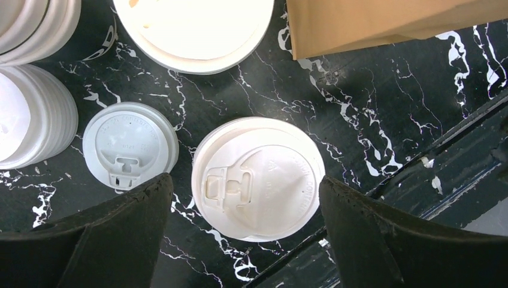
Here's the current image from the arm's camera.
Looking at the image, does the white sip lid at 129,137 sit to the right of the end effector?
nope

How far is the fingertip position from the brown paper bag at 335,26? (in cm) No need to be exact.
11

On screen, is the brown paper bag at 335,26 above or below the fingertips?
above

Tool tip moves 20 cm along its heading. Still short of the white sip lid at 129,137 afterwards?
nope

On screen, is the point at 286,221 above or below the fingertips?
below

